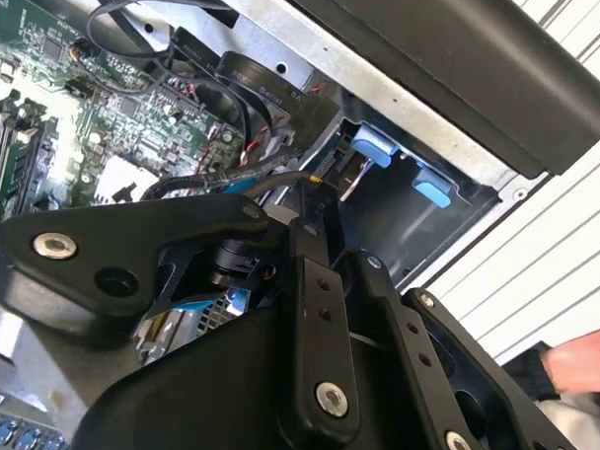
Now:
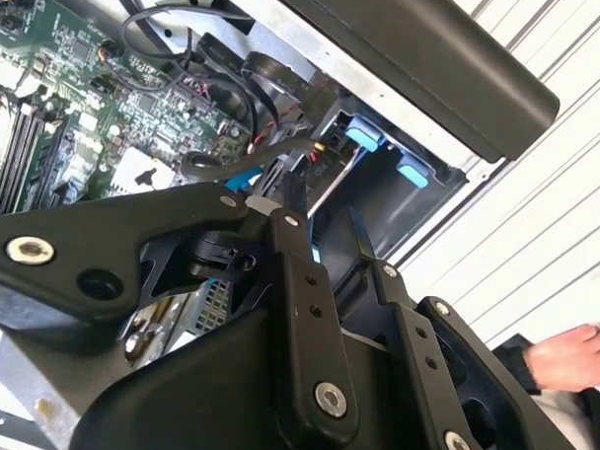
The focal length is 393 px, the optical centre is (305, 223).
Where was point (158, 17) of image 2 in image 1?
[132, 9]
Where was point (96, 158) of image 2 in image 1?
[77, 168]
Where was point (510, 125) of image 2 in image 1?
[556, 133]
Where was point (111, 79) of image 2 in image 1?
[87, 81]
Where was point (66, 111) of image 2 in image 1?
[42, 117]
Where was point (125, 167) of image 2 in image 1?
[109, 177]
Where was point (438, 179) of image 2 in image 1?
[462, 195]
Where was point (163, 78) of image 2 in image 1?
[145, 79]
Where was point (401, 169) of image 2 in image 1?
[418, 186]
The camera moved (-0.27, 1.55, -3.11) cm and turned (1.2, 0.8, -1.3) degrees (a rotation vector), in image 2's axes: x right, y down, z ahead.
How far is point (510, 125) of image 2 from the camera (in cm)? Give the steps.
In image 1: (556, 133)
Lens distortion: small
Corrected for the turn = (556, 133) rotated by (-1.2, -0.8, 1.3) degrees = (549, 148)
Parallax in x = 549 − 510 = 39 px
Pixels from centre = 549 − 305 = 244 px
Depth = (focal length × move right − pixels from centre × move ahead) ÷ parallax = (393 × (-0.27) − 244 × (-3.11)) ÷ 39 = (-106.11 − (-758.84)) ÷ 39 = 652.73 ÷ 39 = 16.7 cm
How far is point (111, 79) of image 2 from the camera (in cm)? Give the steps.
In image 1: (87, 81)
Lens distortion: small
Corrected for the turn = (87, 81) rotated by (-1.2, -0.8, 1.3) degrees = (85, 84)
Parallax in x = 85 − 111 = -26 px
Pixels from centre = 85 − 305 = -220 px
Depth = (focal length × move right − pixels from centre × move ahead) ÷ parallax = (393 × (-0.27) − (-220) × (-3.11)) ÷ (-26) = (-106.11 − 684.2) ÷ (-26) = -790.31 ÷ (-26) = 30.4 cm
